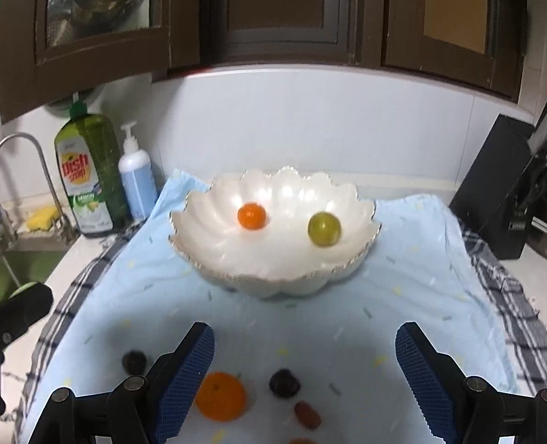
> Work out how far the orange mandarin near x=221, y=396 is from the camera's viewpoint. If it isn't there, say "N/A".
20.0 cm
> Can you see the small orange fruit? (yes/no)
Yes
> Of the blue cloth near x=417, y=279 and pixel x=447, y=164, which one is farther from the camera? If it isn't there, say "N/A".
Pixel x=447, y=164
